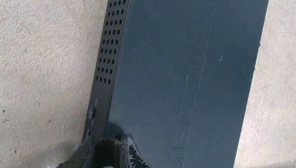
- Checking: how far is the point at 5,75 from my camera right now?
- Approx. 13.7 cm.
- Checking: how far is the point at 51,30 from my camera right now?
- Approx. 14.7 cm.
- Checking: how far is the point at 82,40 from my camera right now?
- Approx. 15.7 cm.
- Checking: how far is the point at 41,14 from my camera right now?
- Approx. 14.3 cm.
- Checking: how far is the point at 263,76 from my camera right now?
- Approx. 24.4 cm.
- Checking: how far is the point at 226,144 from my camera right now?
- Approx. 19.1 cm.
